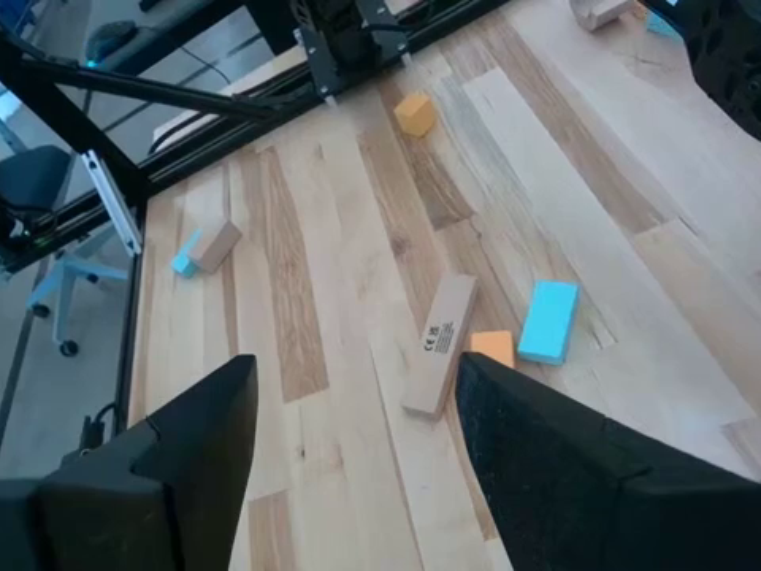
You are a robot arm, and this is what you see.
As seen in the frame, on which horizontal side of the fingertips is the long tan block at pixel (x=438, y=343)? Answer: right
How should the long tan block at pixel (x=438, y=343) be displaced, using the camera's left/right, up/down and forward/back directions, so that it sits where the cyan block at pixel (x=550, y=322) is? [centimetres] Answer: right 7.4, then up 1.9, then back 3.6
